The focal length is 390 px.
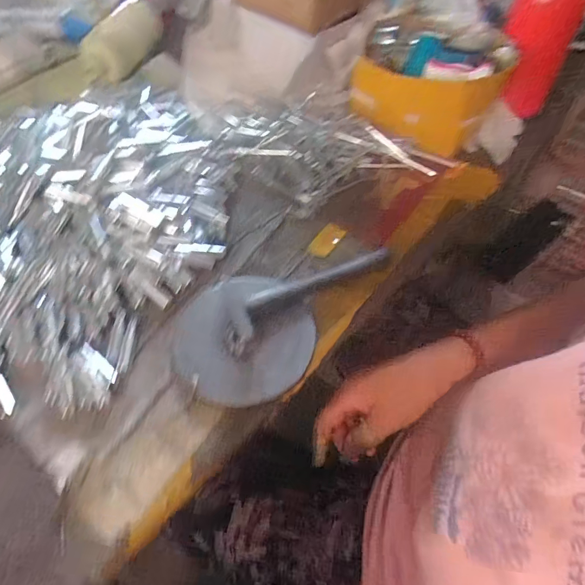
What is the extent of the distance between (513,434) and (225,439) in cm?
21.8

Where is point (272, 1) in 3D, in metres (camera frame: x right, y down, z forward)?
(-0.030, -0.433, 0.579)

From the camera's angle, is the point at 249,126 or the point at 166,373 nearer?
the point at 166,373

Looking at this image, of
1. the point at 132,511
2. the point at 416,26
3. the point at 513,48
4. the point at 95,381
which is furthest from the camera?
the point at 416,26

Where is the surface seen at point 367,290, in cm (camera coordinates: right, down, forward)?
(7.4, -0.2, 38.6)

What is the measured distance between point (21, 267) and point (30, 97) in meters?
0.409

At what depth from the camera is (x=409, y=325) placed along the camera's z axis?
0.507 meters

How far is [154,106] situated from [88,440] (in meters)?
0.451

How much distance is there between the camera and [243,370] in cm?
33.7

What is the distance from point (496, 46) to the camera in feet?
1.539

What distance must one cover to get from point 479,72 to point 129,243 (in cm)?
42.8

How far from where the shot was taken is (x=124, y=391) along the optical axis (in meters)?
0.336

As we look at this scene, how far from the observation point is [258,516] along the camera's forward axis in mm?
430

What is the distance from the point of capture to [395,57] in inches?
20.16

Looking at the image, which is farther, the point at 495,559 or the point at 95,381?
the point at 95,381

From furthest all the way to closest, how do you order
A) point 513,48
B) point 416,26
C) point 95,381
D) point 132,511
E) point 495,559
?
point 416,26
point 513,48
point 95,381
point 132,511
point 495,559

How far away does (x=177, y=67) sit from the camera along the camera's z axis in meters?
0.613

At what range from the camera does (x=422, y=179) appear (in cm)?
47.7

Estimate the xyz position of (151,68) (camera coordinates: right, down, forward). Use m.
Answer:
(-0.217, -0.346, 0.600)

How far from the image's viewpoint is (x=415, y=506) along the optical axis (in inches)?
13.61

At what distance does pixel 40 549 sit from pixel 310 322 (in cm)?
26.8

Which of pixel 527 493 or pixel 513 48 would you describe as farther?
pixel 513 48

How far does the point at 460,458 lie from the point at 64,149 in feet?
1.638
